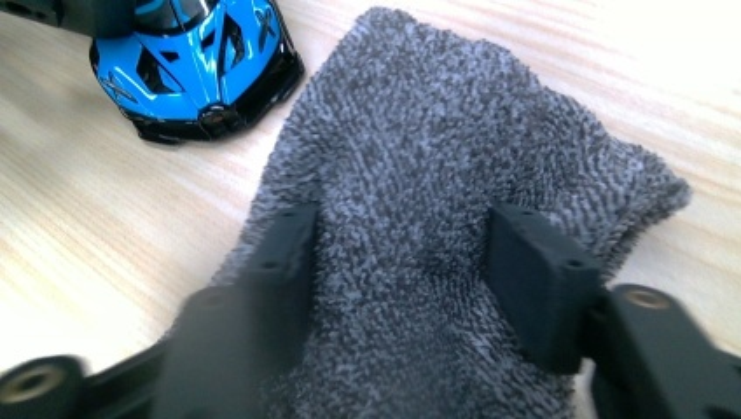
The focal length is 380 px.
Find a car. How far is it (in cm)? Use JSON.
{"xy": [194, 74], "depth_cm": 12.7}
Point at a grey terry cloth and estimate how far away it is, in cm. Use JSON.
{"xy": [429, 135], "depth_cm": 9.9}
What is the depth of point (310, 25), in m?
0.153
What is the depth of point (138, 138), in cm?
14.7
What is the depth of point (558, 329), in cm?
7.0
